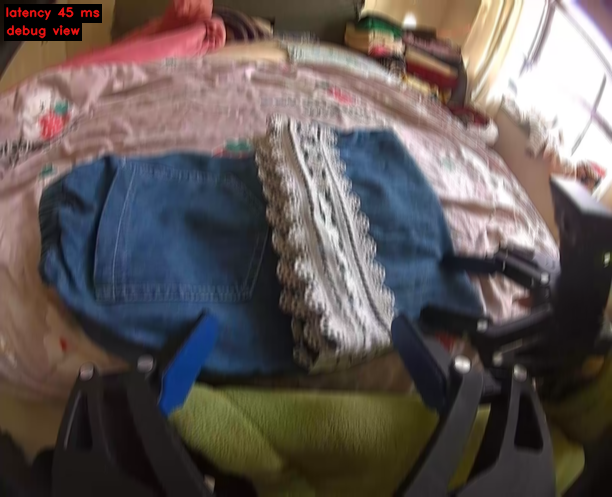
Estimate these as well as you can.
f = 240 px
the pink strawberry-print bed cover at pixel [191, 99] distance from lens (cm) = 27
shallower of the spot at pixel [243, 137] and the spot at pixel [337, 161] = spot at pixel [337, 161]
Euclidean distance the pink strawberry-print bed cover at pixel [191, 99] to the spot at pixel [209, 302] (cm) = 32
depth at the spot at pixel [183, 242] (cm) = 14
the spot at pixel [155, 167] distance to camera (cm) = 15
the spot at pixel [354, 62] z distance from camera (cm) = 88
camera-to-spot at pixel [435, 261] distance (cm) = 18
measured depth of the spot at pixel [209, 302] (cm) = 12
